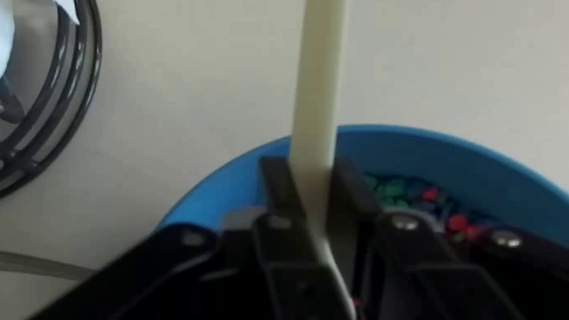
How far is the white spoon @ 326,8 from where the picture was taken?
Approximately 15 cm.

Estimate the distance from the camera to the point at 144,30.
About 31 cm from the camera.

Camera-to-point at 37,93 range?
About 27 cm.

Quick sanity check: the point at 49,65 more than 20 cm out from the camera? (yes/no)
yes

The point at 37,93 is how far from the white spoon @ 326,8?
Roughly 18 cm.

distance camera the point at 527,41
The point at 527,41 sits about 27 cm away.

